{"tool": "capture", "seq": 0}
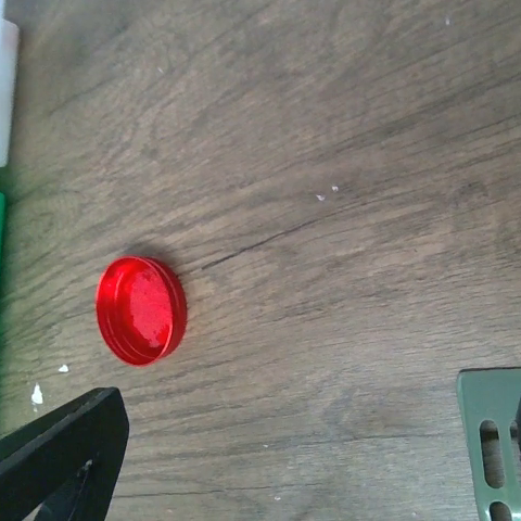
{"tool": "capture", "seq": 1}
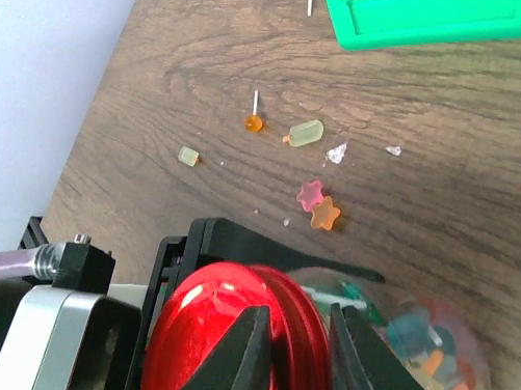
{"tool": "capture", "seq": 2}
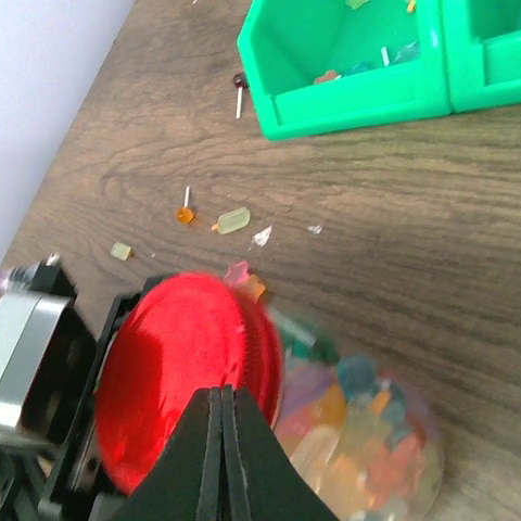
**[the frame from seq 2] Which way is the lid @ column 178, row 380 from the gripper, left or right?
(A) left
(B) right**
(A) left

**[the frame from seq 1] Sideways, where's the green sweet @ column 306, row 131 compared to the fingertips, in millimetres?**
6 millimetres to the right

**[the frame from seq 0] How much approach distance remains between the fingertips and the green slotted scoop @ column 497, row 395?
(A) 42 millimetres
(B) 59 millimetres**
(B) 59 millimetres

